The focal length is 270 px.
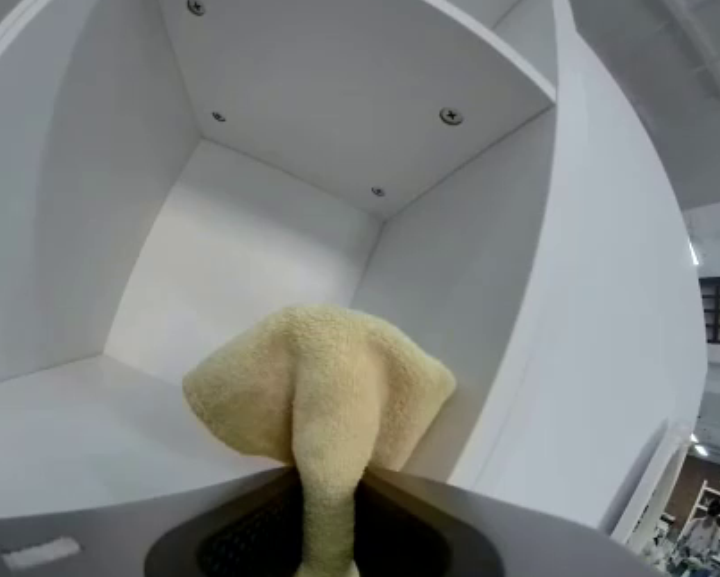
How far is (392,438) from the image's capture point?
97 mm

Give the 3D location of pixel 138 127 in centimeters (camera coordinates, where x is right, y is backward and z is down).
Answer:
(-18.0, -17.5, -14.5)

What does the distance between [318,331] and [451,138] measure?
0.171 meters

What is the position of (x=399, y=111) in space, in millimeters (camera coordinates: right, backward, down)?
(29, -179, -125)

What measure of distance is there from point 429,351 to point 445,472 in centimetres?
6.3

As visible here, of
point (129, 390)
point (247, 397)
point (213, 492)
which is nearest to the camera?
point (213, 492)

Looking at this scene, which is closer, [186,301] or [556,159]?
[556,159]

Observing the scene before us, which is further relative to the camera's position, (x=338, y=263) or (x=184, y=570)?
(x=338, y=263)

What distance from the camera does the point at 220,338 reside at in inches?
10.98

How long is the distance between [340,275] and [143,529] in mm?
302

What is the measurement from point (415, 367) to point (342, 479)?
50 millimetres

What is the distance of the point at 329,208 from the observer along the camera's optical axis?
331mm

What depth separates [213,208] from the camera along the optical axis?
0.950ft

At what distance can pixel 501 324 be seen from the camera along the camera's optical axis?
0.335 ft

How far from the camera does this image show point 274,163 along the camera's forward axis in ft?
0.995

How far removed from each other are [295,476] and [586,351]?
49.5 cm

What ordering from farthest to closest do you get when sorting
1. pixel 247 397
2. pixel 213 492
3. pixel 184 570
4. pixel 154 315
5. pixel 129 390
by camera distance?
pixel 154 315
pixel 129 390
pixel 247 397
pixel 213 492
pixel 184 570

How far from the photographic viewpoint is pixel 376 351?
0.318 ft

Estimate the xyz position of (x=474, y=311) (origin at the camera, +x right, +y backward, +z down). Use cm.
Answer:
(5.3, -12.0, 1.0)

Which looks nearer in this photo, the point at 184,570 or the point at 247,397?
the point at 184,570

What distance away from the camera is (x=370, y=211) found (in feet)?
1.090

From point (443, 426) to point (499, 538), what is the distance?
0.193ft

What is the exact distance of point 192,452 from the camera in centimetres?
16.0
